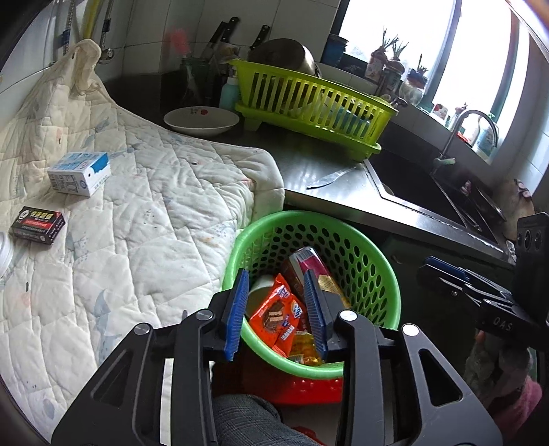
Please report the distance between the lens and point (x=323, y=64).
[A] 599 mm
[B] 309 mm
[A]

Which is nearer to the camera, would you say: point (x=407, y=69) or point (x=190, y=174)?
[A] point (x=190, y=174)
[B] point (x=407, y=69)
[A]

How big is the depth gap between point (x=354, y=264) and point (x=259, y=300)?
[A] 110 mm
[B] 77 mm
[B]

I wonder if point (x=374, y=223) is further away from the camera than point (x=212, y=125).
[A] No
[B] Yes
[A]

How far do you reckon point (x=354, y=264) is from point (x=212, y=125)?
[A] 273 mm
[B] 161 mm
[C] 789 mm
[D] 464 mm
[D]

